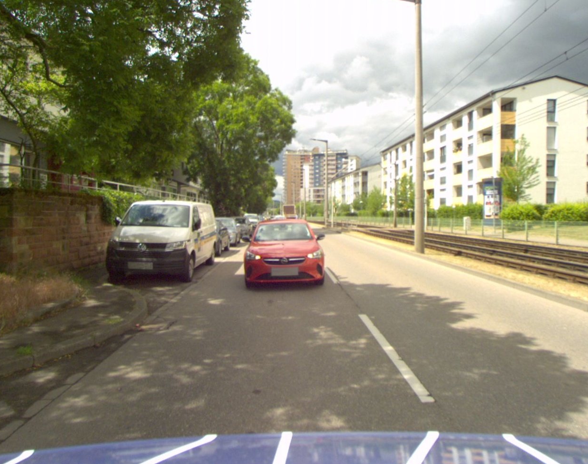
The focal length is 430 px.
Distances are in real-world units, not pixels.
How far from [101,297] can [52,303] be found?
1.66 meters

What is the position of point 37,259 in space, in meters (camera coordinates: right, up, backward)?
(-5.07, -0.52, -8.42)

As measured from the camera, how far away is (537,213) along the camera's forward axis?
29748mm

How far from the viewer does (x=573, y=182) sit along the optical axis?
43.2 m

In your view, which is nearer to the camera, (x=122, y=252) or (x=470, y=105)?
(x=122, y=252)

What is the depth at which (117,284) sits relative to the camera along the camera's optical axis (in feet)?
32.8

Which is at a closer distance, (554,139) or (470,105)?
(554,139)

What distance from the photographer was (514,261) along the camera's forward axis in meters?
15.6

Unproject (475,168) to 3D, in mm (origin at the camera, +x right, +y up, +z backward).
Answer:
(19691, 7013, -47136)

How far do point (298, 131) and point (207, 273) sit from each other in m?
21.5

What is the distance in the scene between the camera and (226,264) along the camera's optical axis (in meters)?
14.7

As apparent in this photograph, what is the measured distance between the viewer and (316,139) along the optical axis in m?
47.3

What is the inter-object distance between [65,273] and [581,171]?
157 feet

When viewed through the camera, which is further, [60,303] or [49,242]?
[49,242]

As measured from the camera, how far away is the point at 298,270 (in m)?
8.66

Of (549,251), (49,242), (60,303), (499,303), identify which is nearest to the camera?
(60,303)

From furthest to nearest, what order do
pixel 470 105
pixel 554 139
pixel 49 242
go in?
pixel 470 105
pixel 554 139
pixel 49 242

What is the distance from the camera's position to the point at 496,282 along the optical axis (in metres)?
9.11

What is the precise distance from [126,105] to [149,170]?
3048 mm

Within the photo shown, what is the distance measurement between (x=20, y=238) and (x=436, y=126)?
57.7m

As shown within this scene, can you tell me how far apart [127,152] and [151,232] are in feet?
8.81

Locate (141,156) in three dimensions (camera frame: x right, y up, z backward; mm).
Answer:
(-3083, 1521, -8580)

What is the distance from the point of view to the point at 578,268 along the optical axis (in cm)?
1235
